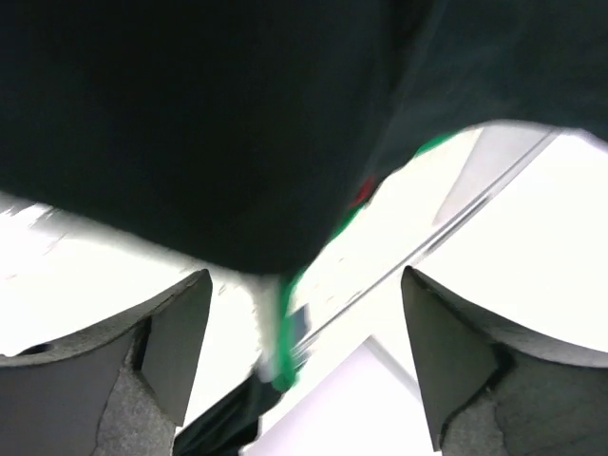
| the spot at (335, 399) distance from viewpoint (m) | 1.08 |
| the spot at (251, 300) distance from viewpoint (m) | 0.35 |
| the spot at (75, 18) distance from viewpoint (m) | 0.11 |
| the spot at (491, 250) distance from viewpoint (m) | 0.63 |
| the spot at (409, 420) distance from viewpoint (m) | 1.05 |
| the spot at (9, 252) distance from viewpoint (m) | 0.15 |
